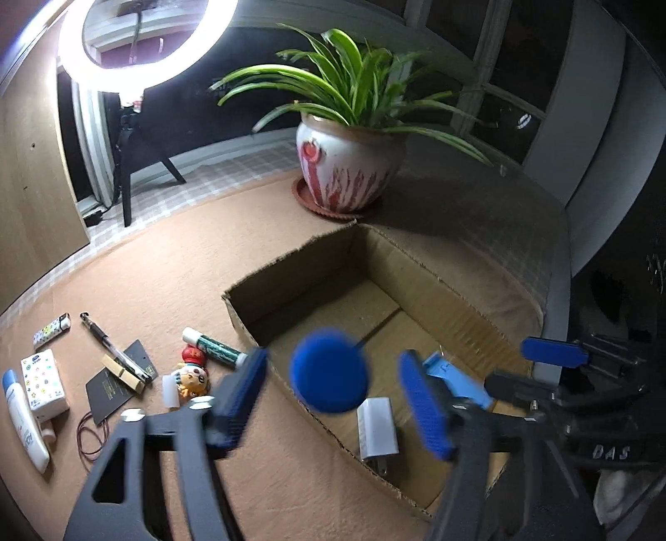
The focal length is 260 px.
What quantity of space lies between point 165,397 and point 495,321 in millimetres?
395

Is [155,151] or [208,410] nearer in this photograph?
[208,410]

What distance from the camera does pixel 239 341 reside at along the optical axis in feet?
0.769

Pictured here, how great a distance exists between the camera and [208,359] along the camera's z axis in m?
0.215

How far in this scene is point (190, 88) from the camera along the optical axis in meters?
0.350

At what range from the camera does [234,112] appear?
46.8cm

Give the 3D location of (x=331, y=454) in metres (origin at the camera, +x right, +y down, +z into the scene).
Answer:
(-0.003, 0.143, 0.181)

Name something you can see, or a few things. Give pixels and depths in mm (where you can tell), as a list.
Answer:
- potted plant (349, 167): 299 mm
- cardboard box (416, 266): 252 mm
- wooden panel (28, 187)
- black tripod (125, 167)
- ring light (140, 45)
- brown cloth-covered desk (174, 266): 276 mm

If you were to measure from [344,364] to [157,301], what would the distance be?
0.795 feet

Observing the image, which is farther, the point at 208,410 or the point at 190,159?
the point at 190,159

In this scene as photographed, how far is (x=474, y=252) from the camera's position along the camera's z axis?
39.6cm

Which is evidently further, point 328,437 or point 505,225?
point 505,225

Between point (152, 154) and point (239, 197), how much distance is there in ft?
0.864

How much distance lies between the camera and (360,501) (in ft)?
0.506

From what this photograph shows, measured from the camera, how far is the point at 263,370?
10.3cm

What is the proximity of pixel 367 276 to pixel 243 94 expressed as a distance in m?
0.520

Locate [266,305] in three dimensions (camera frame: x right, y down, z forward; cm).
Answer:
(-6.7, 2.1, 24.1)

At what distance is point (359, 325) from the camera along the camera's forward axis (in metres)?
0.260
